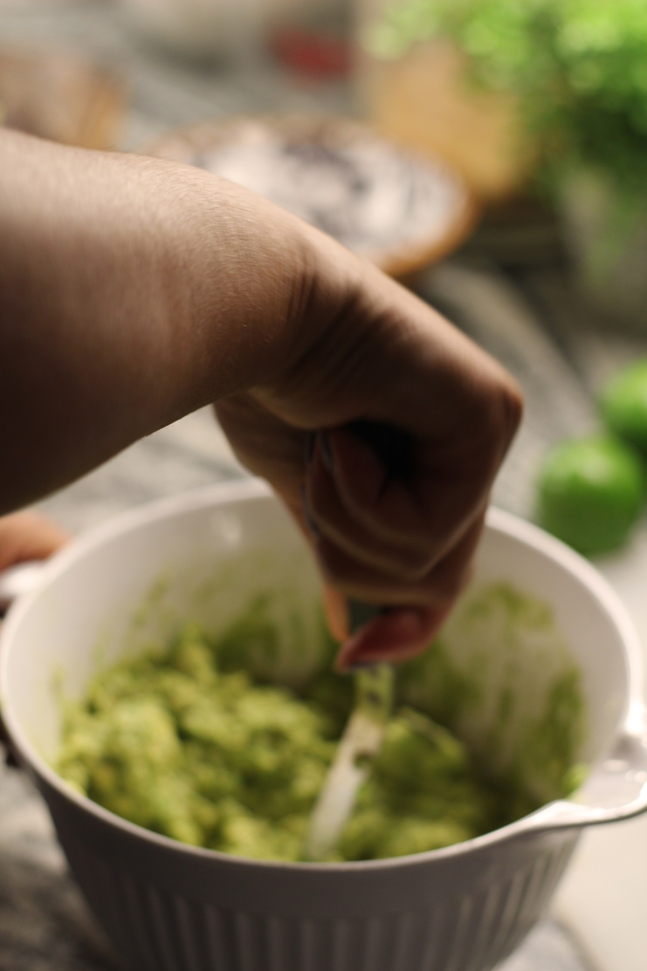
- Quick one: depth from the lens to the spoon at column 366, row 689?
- approx. 20.7in
